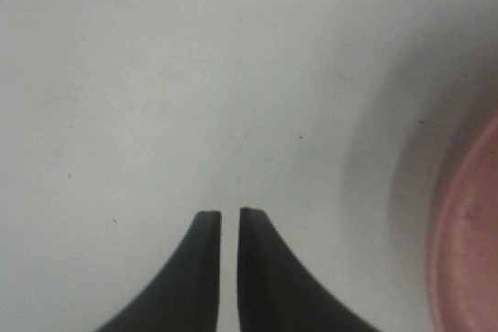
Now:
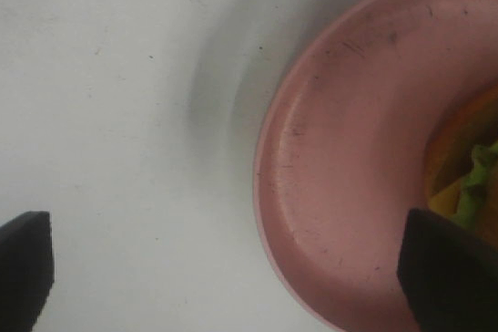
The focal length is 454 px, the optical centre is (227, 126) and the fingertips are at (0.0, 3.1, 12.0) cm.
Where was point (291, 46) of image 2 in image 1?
[458, 118]
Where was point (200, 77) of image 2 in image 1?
[354, 156]
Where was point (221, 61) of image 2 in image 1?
[377, 138]
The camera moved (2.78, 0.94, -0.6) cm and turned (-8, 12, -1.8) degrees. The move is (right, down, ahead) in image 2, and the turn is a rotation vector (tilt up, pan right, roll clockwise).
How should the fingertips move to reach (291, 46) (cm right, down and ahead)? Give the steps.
Match in image 1: (458, 118)
Lens distortion: small
With the camera's turn undone = (458, 118) rotated by (8, -12, 1.8) degrees = (351, 62)
Disparity in x = 351 - 291 = 60 px
Pixels from centre = 351 - 227 = 124 px
Depth = (focal length * move right - pixels from centre * move ahead) / disparity = (454 * 2.78 - 124 * (-0.6)) / 60 = (1262.12 - (-74.4)) / 60 = 1336.52 / 60 = 22.3 cm
Right of the camera = (x - centre x) * depth / focal length = (291 - 227) * 22.3 / 454 = 3.1 cm
Down from the camera = (y - centre y) * depth / focal length = (46 - 126) * 22.3 / 454 = -3.9 cm
Offset = (right, down, depth) - fingertips = (3.1, -3.9, 22.3) - (0.0, 3.1, 12.0) = (3.1, -7.0, 10.3) cm
Between the fingers? no
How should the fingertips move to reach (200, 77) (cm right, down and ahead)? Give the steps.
Match in image 1: (354, 156)
Lens distortion: small
With the camera's turn undone = (354, 156) rotated by (8, -12, 1.8) degrees = (256, 95)
Disparity in x = 256 - 200 = 56 px
Pixels from centre = 256 - 227 = 29 px
Depth = (focal length * move right - pixels from centre * move ahead) / disparity = (454 * 2.78 - 29 * (-0.6)) / 56 = (1262.12 - (-17.4)) / 56 = 1279.52 / 56 = 22.8 cm
Right of the camera = (x - centre x) * depth / focal length = (200 - 227) * 22.8 / 454 = -1.4 cm
Down from the camera = (y - centre y) * depth / focal length = (77 - 126) * 22.8 / 454 = -2.5 cm
Offset = (right, down, depth) - fingertips = (-1.4, -2.5, 22.8) - (0.0, 3.1, 12.0) = (-1.4, -5.6, 10.8) cm
Between the fingers? no
